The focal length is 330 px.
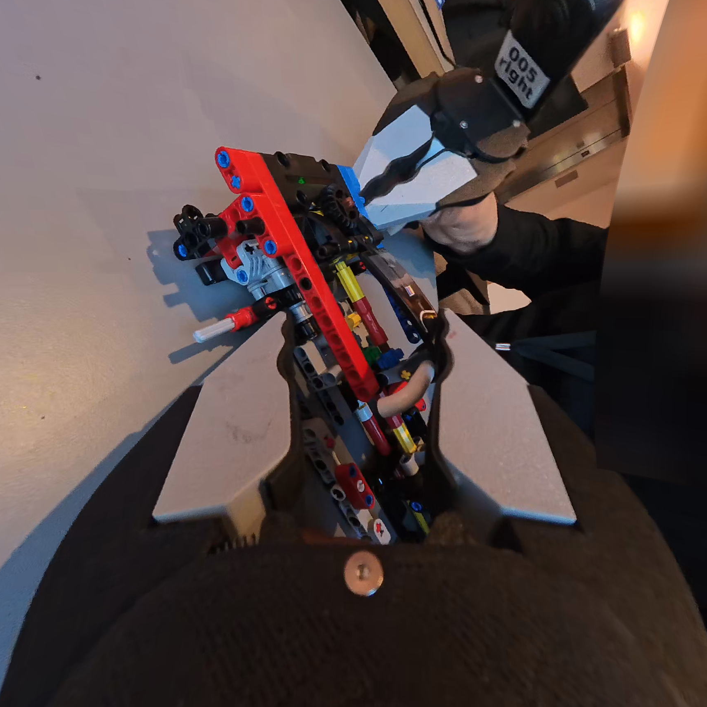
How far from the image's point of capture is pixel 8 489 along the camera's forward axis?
0.088 metres

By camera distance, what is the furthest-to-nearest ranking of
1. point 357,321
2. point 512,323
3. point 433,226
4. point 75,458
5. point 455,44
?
point 455,44 > point 512,323 > point 433,226 > point 357,321 > point 75,458

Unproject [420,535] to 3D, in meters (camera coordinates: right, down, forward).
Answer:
(0.032, 0.085, 0.158)

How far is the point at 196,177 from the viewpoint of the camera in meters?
0.158

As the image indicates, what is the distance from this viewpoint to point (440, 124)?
0.220m

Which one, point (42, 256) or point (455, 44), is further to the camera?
point (455, 44)

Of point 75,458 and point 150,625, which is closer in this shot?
point 150,625

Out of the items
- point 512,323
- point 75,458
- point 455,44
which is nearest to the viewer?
point 75,458

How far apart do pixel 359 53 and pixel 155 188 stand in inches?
16.52

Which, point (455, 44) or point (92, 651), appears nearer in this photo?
point (92, 651)

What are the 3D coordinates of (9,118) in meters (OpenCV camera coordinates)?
(-0.110, -0.077, 0.109)

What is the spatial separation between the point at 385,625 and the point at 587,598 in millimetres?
31

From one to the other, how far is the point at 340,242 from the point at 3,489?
12.0 centimetres

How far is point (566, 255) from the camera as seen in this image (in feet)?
1.356

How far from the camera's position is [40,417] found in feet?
0.312

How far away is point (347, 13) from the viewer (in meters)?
0.415

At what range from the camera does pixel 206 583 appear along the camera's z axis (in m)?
0.051

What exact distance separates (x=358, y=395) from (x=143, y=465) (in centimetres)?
7.4

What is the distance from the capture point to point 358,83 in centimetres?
36.7

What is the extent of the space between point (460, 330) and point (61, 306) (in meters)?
0.128

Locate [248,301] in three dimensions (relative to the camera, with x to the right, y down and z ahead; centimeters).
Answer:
(-4.9, -2.6, 15.9)

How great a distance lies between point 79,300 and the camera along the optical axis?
0.110 m

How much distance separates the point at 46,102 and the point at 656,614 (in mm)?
211
